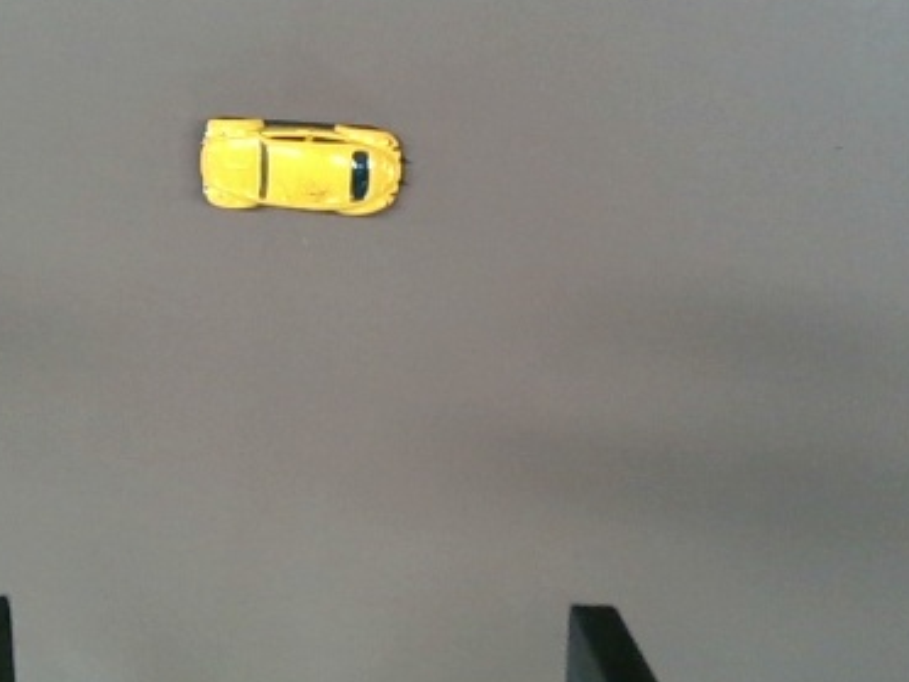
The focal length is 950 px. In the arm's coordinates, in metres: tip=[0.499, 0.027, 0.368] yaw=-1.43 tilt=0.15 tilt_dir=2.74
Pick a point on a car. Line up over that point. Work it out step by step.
Car: at (301, 167)
Where the gripper would land: (386, 225)
Gap right in the picture ≈ -0.041 m
Gap up in the picture ≈ 0.036 m
Picture right, in the arm's axes = (cos(yaw), sin(yaw)) = (cos(-1.43), sin(-1.43)) = (0.140, -0.990)
Picture up, in the arm's axes = (-sin(yaw), cos(yaw)) = (0.990, 0.140)
Move = gap right · picture right + gap up · picture up = -0.041 · (0.140, -0.990) + 0.036 · (0.990, 0.140) = (0.030, 0.046) m
Goal = tip + move = (0.499, 0.027) + (0.030, 0.046) = (0.529, 0.073) m
Distance to move = √(0.030² + 0.046²) = 0.055 m
Already lined up (within 0.02 m)? 0.055 ≥ 0.02, so no
